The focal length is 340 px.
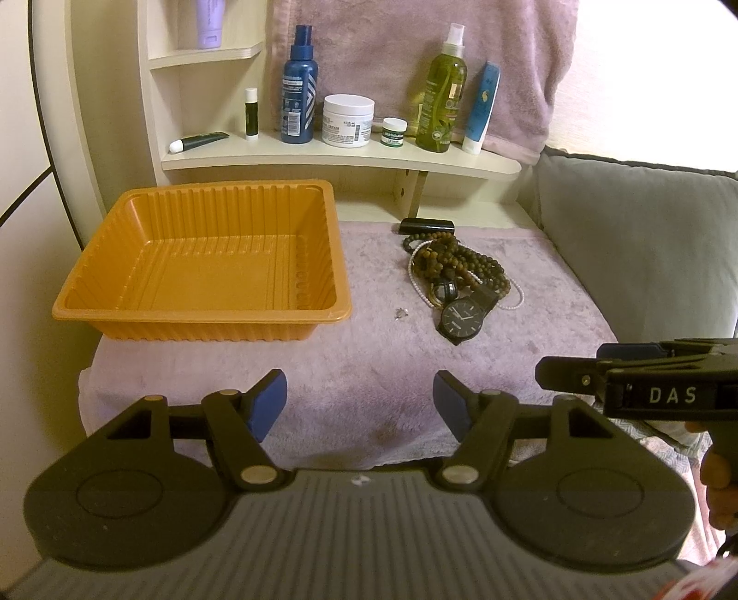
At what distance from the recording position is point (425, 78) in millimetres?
437

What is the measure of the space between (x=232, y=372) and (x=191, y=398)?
4.9 cm

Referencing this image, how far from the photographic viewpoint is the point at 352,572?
0.035 meters

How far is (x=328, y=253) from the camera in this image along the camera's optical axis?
336 mm

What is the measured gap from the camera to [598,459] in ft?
0.171

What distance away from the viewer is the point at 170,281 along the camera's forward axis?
367 mm

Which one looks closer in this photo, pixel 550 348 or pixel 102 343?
pixel 102 343

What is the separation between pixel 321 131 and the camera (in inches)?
18.29

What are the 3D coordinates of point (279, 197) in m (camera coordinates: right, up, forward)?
(-0.105, 0.119, 0.423)

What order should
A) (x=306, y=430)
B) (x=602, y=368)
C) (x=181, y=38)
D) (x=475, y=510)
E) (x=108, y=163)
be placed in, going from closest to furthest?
(x=475, y=510), (x=602, y=368), (x=306, y=430), (x=181, y=38), (x=108, y=163)

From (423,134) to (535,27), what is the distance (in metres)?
0.268

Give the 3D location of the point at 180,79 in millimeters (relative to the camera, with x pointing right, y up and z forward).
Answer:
(-270, 314, 388)

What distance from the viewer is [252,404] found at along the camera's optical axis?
3.58 inches

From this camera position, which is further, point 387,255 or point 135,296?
point 387,255

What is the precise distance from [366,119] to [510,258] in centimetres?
29.5

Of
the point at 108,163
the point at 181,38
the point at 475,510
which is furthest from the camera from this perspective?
the point at 108,163

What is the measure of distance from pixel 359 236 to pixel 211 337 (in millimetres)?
254

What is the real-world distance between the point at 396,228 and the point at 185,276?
30.0cm

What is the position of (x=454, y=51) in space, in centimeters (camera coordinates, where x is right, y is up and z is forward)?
(12.8, 32.3, 37.2)

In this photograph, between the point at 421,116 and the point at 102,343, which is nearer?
the point at 102,343

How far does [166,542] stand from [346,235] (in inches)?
18.24

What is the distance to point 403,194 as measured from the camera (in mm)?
525

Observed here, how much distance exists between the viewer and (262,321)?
281 mm
